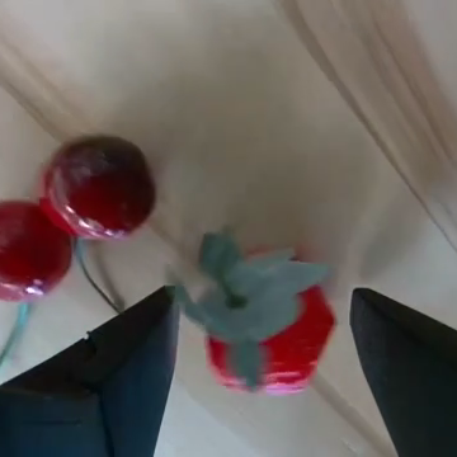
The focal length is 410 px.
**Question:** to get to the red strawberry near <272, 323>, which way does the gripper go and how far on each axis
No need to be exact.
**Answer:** You'd move 1 mm right, 2 mm down and 6 mm back.

